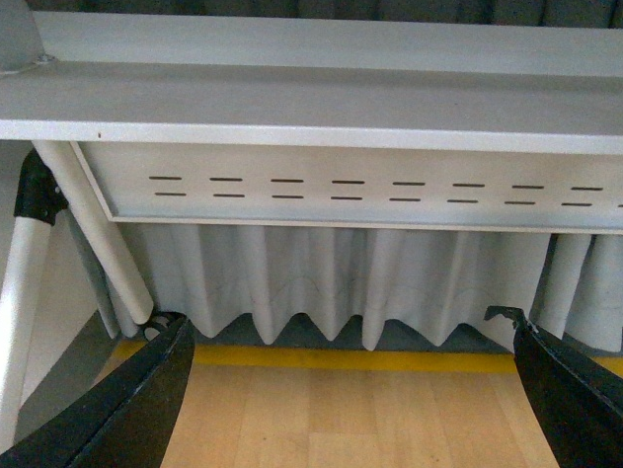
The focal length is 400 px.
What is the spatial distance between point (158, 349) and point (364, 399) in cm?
73.4

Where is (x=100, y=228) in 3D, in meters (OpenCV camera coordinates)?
(-0.320, -0.008, 0.593)

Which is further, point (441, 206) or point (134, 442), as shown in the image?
point (441, 206)

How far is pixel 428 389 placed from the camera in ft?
2.512

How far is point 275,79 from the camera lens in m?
0.531

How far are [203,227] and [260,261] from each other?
0.385ft

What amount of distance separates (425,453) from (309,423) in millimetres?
203

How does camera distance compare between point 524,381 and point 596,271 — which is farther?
point 596,271

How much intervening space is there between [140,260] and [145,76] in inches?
14.55

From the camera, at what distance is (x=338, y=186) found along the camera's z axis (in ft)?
1.914

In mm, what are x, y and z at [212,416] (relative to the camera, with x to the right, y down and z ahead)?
(-177, 327, 700)

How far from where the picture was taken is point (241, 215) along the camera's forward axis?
61.0cm

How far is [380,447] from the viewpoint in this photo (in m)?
0.659

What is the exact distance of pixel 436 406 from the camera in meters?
0.736

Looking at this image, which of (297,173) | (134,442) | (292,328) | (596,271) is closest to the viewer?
(134,442)

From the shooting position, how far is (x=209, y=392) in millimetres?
743

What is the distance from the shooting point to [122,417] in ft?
0.225

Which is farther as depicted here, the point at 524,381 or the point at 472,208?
the point at 472,208

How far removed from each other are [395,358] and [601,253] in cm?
42.7

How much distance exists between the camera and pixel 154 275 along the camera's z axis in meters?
0.776

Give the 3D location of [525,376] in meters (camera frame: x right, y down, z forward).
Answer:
(0.051, 0.034, 0.092)

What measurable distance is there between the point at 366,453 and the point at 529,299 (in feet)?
1.292

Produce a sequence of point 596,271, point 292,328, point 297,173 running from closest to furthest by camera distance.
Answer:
point 297,173, point 596,271, point 292,328
